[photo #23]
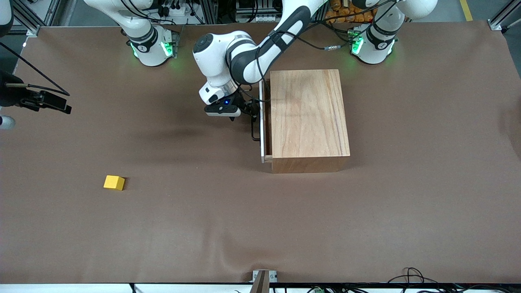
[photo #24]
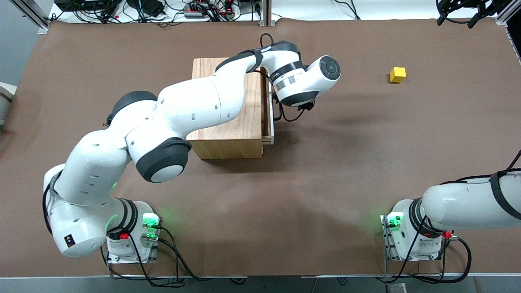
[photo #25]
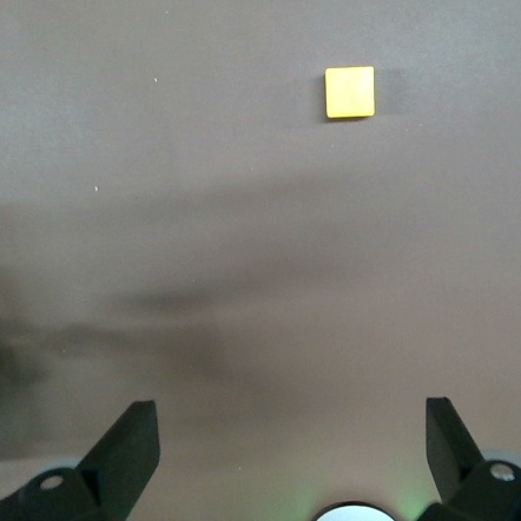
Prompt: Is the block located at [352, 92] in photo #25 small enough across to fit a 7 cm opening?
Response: Yep

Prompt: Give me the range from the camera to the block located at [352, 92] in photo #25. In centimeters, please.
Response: About 49.0 cm

